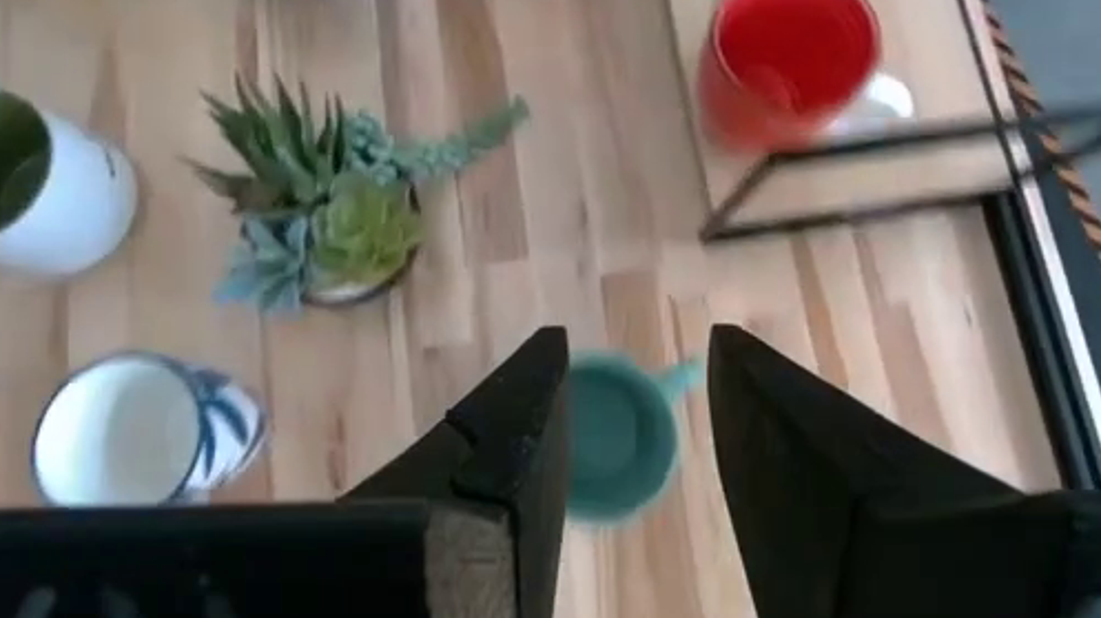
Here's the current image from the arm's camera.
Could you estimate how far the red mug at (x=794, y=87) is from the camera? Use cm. ~43.0cm.
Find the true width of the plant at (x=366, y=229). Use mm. ~62mm.
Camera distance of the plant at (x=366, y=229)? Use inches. ~16.2in.
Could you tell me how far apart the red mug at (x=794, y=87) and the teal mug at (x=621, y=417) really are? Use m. ~0.228m.
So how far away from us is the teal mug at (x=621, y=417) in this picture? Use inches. ~17.8in.
